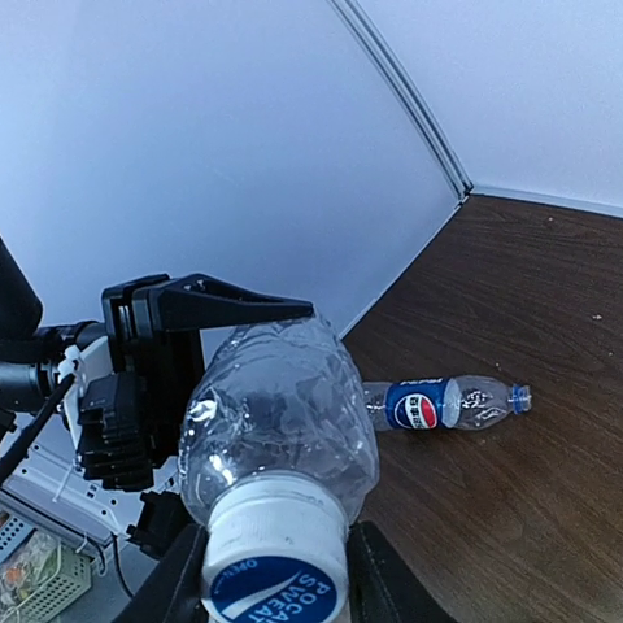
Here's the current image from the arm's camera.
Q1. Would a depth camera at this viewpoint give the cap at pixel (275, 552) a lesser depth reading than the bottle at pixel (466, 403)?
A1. yes

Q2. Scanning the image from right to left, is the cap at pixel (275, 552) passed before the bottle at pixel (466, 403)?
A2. no

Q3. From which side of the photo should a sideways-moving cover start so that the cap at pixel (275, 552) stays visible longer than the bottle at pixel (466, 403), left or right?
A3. right

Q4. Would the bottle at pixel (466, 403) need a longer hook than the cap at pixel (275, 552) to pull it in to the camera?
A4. yes

